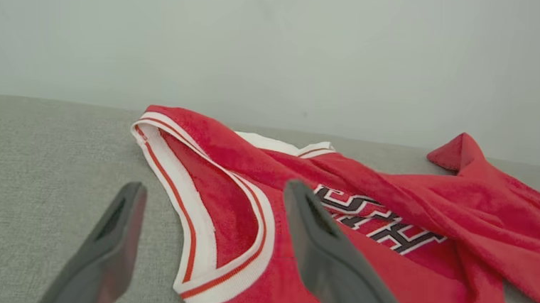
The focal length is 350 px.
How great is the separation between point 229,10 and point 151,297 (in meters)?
0.484

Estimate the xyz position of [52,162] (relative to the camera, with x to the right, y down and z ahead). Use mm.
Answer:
(-167, 8, 243)

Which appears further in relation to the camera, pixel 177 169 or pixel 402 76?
pixel 402 76

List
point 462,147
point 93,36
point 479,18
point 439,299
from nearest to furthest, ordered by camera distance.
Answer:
point 439,299 < point 462,147 < point 93,36 < point 479,18

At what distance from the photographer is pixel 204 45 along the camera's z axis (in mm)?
569

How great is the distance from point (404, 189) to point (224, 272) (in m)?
0.144

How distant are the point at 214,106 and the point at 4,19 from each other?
14.40 inches

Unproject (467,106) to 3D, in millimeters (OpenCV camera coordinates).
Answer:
(382, -89, 754)

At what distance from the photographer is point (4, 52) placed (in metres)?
0.499

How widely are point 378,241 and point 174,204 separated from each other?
5.52 inches

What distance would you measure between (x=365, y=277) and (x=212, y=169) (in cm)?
19.1

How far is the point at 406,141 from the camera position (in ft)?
2.517

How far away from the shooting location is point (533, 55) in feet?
2.390

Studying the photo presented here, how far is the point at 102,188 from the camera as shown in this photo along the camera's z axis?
23.2cm

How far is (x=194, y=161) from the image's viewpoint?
259 mm

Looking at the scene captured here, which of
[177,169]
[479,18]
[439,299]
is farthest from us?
[479,18]

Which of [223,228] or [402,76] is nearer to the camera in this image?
[223,228]

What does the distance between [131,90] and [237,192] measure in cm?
42.2

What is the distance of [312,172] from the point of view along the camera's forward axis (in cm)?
26.8

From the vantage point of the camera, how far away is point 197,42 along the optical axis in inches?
22.21

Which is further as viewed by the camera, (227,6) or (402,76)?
(402,76)

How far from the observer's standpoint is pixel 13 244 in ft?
0.577

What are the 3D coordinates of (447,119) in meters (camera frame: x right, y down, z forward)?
(0.351, -0.063, 0.763)
